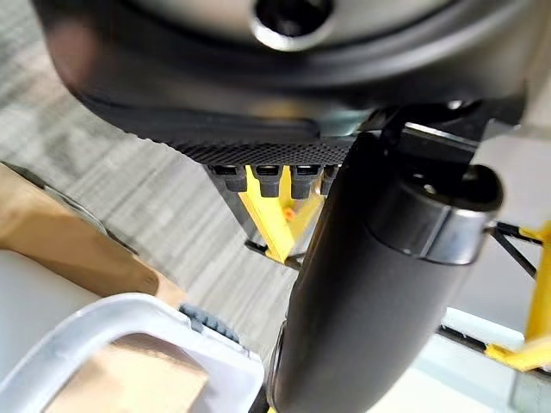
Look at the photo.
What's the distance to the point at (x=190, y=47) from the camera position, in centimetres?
4.1 centimetres
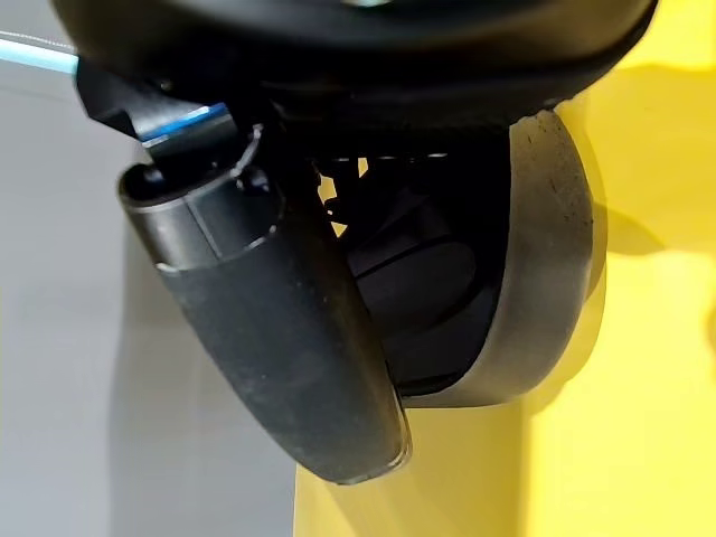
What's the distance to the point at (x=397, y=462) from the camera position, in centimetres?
8.7 centimetres
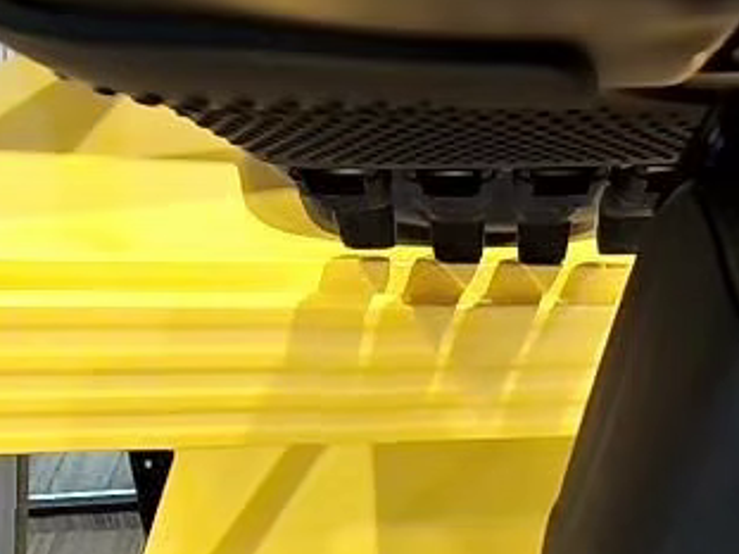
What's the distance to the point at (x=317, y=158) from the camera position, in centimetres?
9.8 centimetres
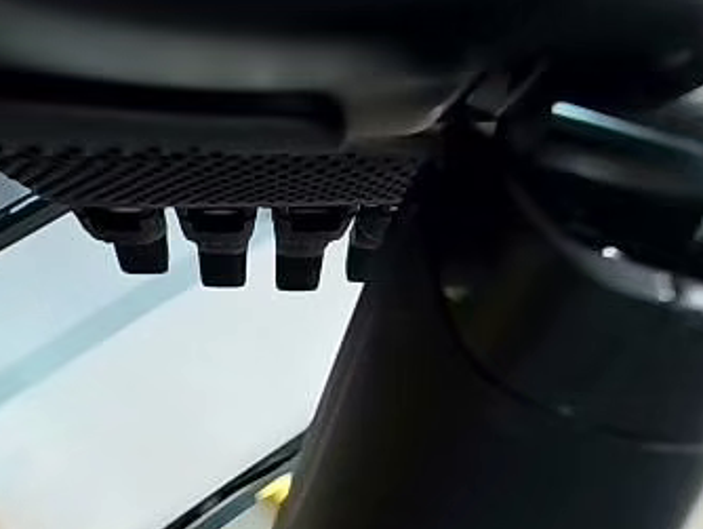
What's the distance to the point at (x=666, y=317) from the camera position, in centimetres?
5.0 centimetres
